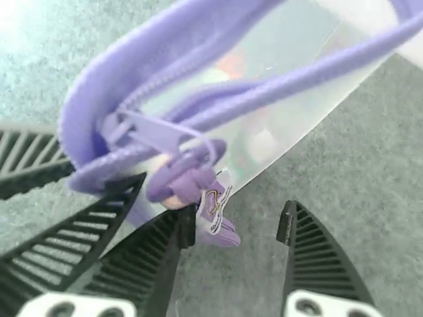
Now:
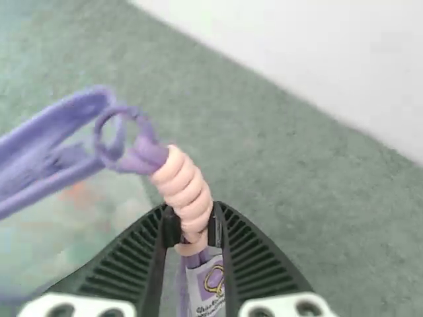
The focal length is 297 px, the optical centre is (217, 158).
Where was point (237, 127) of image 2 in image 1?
[382, 113]
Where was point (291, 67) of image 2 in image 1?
out of view
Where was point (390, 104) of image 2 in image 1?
out of view
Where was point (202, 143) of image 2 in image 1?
[338, 127]
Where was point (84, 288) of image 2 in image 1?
on the gripper
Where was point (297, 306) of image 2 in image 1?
on the gripper
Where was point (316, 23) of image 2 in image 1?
out of view
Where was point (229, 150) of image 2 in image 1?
[371, 139]
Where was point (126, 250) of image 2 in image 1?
on the gripper
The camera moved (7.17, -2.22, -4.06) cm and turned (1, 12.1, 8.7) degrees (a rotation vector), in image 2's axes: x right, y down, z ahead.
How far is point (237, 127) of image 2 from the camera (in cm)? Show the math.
In image 1: (382, 113)
Lens distortion: small
With the camera's turn undone = (382, 113) rotated by (-1, -12.1, -8.7) degrees = (300, 104)
Parallax in x = 300 - 237 = 63 px
Pixels from centre = 300 - 217 = 83 px
Depth = (focal length * move right - pixels from centre * move ahead) / parallax = (297 * 7.17 - 83 * (-4.06)) / 63 = (2129.49 - (-336.98)) / 63 = 2466.47 / 63 = 39.2 cm
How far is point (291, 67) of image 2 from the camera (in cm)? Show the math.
In image 1: out of view, so can't triangulate
Depth by eye: about 38.6 cm
